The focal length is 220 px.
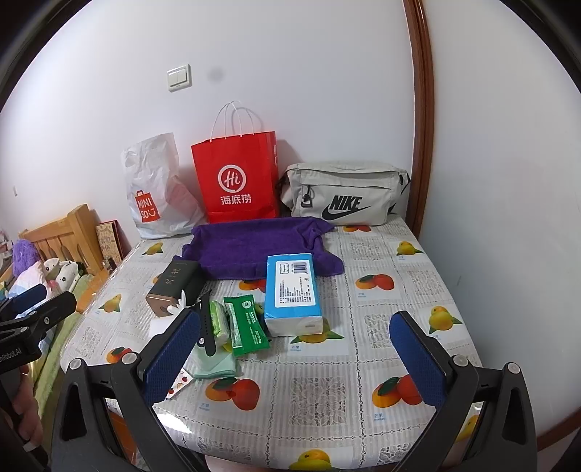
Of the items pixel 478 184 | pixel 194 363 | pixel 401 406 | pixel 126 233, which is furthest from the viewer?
pixel 126 233

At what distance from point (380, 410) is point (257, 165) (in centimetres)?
61.6

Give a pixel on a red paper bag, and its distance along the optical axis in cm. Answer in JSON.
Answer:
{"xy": [236, 178], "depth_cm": 60.5}

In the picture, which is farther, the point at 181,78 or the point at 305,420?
the point at 181,78

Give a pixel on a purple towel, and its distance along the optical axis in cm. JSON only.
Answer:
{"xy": [254, 247], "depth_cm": 58.0}

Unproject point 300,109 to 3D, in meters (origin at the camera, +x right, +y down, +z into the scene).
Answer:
(0.016, -0.432, 0.607)

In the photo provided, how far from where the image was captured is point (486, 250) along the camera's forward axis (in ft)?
1.33

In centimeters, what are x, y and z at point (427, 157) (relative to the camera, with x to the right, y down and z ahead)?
(45.1, -30.7, 62.0)

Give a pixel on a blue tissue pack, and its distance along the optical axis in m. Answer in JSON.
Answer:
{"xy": [292, 290], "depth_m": 0.371}

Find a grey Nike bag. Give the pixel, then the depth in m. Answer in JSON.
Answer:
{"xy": [341, 194], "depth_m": 0.606}

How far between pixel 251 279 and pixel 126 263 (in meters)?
0.44

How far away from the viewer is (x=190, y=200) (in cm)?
64.0

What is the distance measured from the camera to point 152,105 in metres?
0.56

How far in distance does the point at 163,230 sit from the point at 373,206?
0.65 meters

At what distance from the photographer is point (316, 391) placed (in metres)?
0.27

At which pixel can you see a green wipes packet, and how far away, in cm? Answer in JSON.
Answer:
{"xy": [245, 322], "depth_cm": 34.3}

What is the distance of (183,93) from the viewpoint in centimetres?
55.2

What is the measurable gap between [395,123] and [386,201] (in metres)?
0.29

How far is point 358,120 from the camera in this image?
621 millimetres

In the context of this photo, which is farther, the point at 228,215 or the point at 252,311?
the point at 228,215

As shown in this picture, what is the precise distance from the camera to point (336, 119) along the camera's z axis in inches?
24.55

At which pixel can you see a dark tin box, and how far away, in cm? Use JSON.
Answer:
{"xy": [174, 286], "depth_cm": 38.0}

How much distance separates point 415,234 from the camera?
78.1 cm
